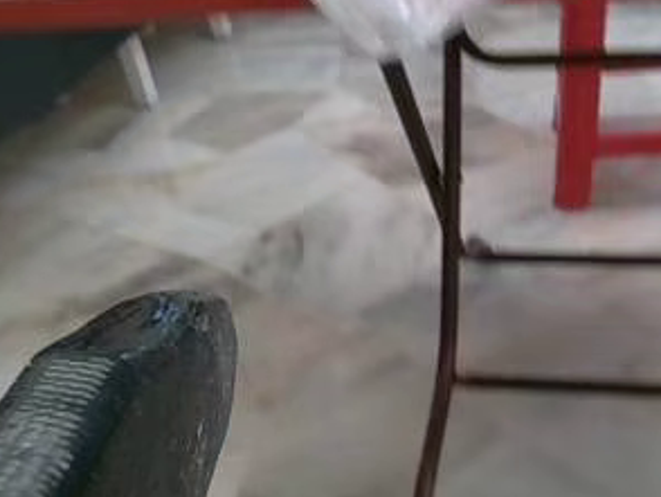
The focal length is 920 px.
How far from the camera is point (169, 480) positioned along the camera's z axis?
0.276 feet

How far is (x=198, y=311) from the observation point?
96 millimetres

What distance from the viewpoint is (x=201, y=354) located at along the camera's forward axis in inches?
3.68

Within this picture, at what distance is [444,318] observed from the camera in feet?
3.31

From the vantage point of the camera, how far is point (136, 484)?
75 millimetres

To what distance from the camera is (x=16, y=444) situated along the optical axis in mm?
68
